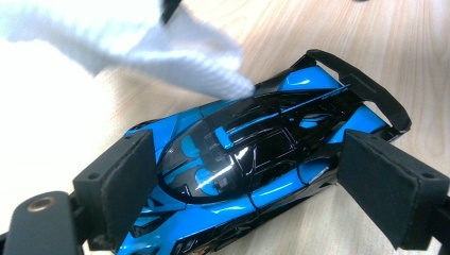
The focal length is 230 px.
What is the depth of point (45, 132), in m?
0.142
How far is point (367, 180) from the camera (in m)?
0.077
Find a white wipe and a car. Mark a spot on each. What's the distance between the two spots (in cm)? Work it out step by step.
White wipe: pixel (108, 33), depth: about 7.9 cm
Car: pixel (247, 151), depth: about 9.7 cm
Gap in the image plane: about 6.5 cm
Depth gap = 9.7 - 7.9 = 1.8 cm
Distance = sqrt(gap in the image plane^2 + depth gap^2) = sqrt(6.5^2 + 1.8^2) = 6.7 cm
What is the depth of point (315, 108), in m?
0.114
